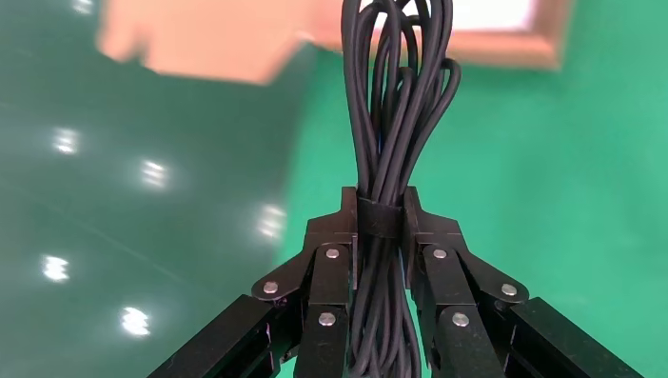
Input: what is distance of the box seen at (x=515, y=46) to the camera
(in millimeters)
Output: 299 mm
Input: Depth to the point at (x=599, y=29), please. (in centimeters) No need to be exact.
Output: 27 cm
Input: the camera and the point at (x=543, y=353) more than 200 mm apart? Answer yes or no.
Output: No
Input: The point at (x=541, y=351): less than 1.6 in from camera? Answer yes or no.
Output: No
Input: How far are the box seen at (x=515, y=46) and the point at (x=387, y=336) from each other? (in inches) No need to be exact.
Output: 10 in
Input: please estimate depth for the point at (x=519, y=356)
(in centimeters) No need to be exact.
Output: 10 cm
